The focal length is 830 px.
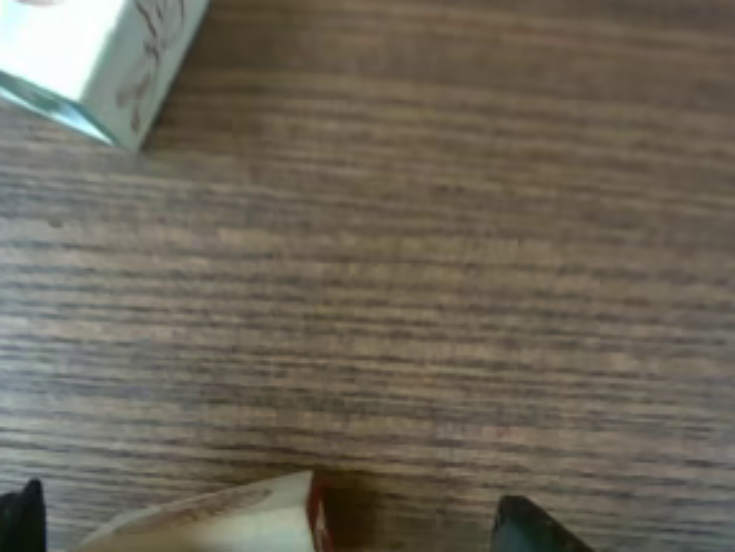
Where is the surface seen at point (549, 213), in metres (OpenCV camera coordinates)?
(0.028, -0.010, 0.133)

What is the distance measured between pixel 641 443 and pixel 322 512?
0.159 feet

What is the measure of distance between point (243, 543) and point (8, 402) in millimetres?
53

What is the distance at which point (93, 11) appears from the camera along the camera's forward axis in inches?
4.06

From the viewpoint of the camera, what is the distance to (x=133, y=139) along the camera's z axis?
0.127m

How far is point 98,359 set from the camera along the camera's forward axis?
0.422 feet

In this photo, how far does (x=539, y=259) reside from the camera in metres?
0.132

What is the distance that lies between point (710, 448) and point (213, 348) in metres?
0.076

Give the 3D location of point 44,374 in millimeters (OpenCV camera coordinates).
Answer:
(-52, 16, 128)

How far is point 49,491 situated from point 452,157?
82mm

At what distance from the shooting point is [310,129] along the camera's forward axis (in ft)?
0.436

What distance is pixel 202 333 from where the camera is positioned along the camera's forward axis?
12.9 centimetres

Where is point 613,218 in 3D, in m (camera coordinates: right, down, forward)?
(0.037, -0.009, 0.133)

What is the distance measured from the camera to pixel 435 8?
0.444 feet

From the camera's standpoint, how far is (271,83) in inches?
5.26

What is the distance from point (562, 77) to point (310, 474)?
0.073 metres

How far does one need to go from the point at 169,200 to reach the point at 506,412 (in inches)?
2.44

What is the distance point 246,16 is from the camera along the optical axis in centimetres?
13.5
